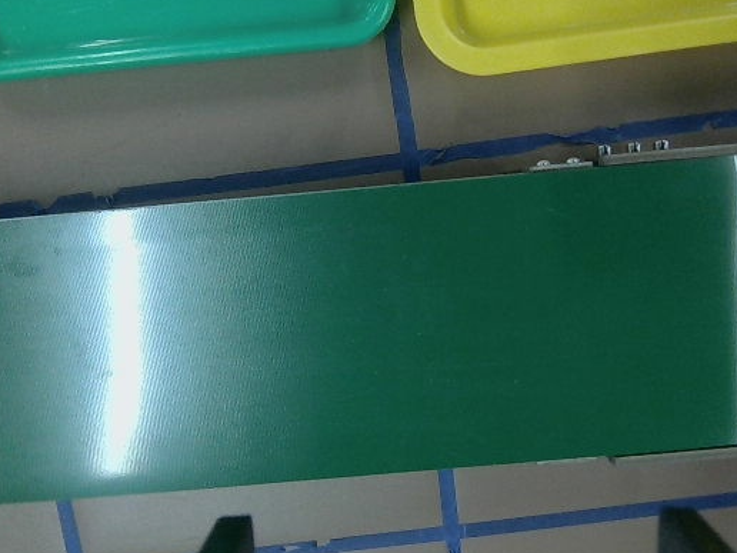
From the camera's viewpoint, is the spot at (467, 476) closer in than the spot at (633, 426)? Answer: nope
Straight-line distance, the spot at (376, 20) to the spot at (467, 476) (cm)? Answer: 27.5 cm
depth of the spot at (697, 95)
In cm, please. Answer: 37.6 cm
Who's farther from the camera here, the spot at (734, 352) or the spot at (402, 165)? Answer: the spot at (402, 165)
Depth estimate for the spot at (282, 166), please. In cm, please. Answer: 39.4 cm
How far back from the lens is the spot at (376, 20) (cm)? Answer: 35.5 cm
